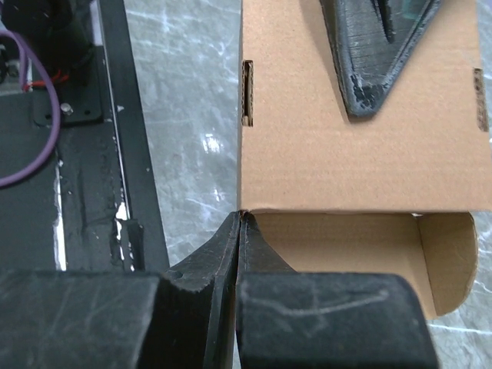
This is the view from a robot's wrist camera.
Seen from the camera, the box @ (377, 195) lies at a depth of 126 millimetres.
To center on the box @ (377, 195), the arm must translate right.
